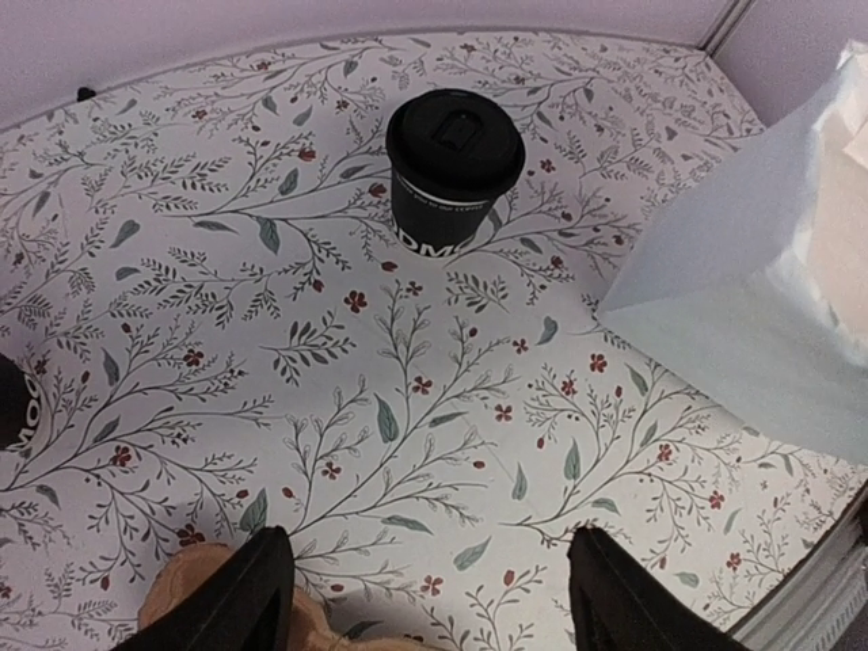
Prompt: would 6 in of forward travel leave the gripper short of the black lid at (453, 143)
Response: yes

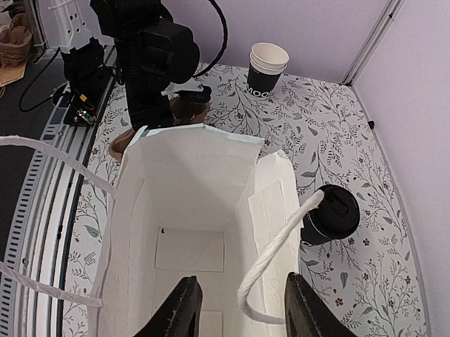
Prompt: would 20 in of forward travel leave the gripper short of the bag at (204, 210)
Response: no

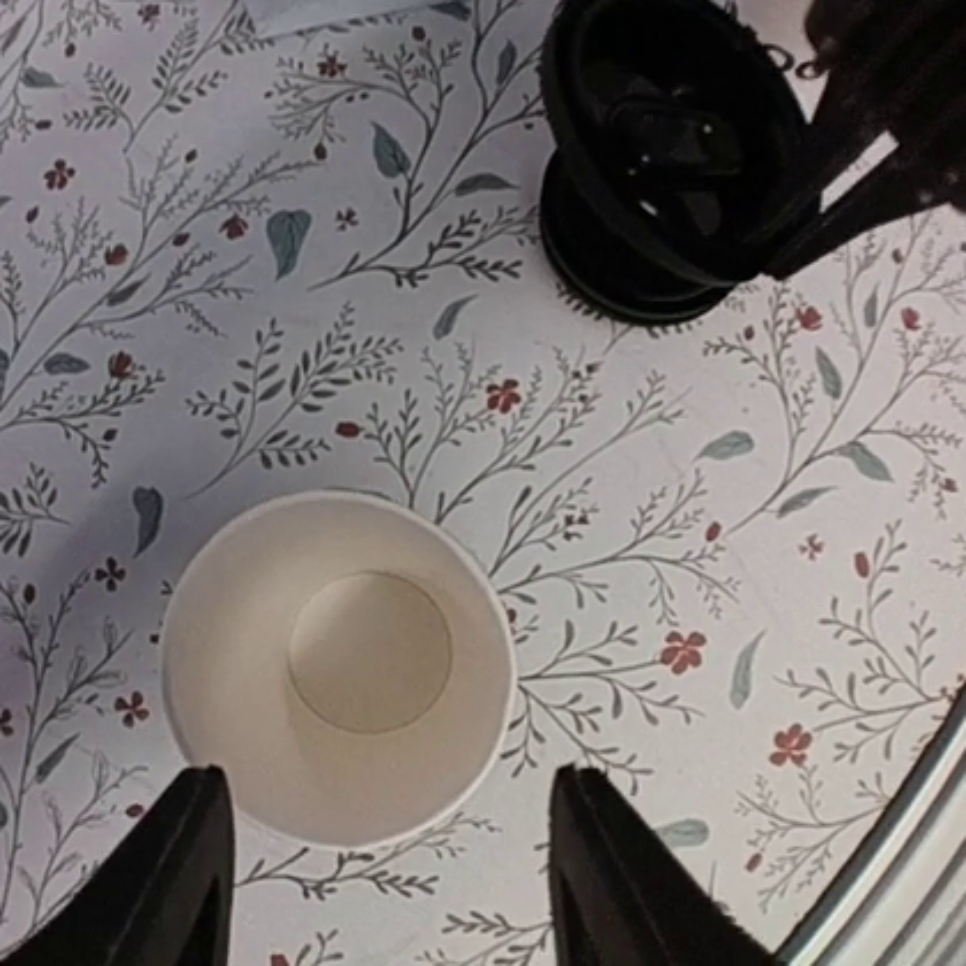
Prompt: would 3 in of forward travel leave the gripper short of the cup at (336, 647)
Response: yes

